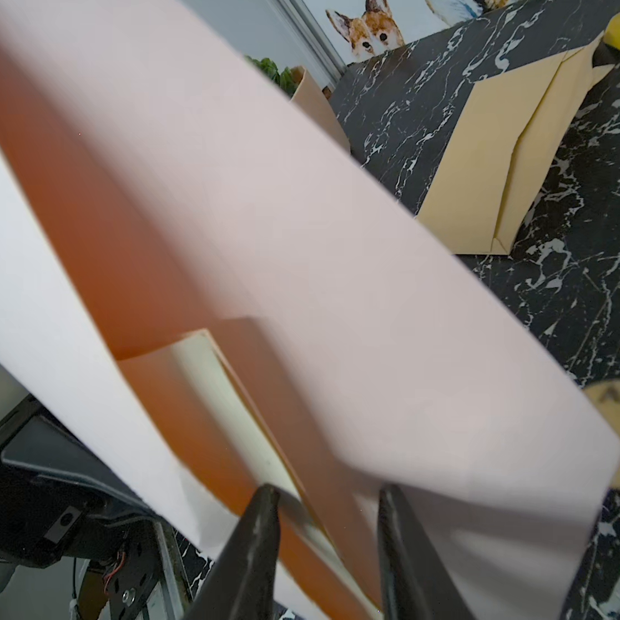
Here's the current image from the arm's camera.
**What vertical correction in the tool frame aligns the tool tip with the envelope located at (519, 110) in centimetres?**
7.4 cm up relative to the gripper axis.

**how far sideways is the envelope located at (519, 110) from the tool tip
Measure in centimetres.**
Something like 17.9 cm to the right.

**How much more must the gripper move forward for its fingers to be level with the envelope located at (519, 110) in centimetres?**
32.8 cm or so.

